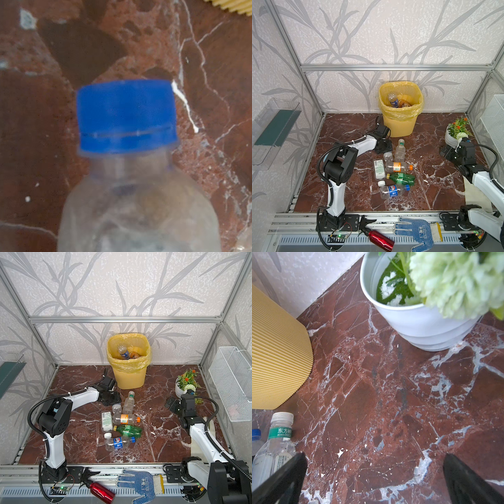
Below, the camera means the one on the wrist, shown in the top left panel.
the point at (8, 131) distance from viewpoint:
0.090 m.
est. distance the point at (37, 128) to the point at (54, 165):
0.015 m.
3D distance between the point at (202, 135) and the point at (179, 4):
0.056 m.
